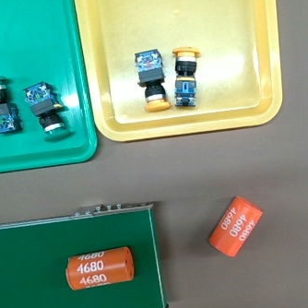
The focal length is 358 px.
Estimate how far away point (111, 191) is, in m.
0.551
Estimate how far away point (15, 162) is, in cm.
52.5
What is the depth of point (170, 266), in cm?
57.3
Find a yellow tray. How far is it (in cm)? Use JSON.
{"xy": [239, 55], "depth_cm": 50.8}
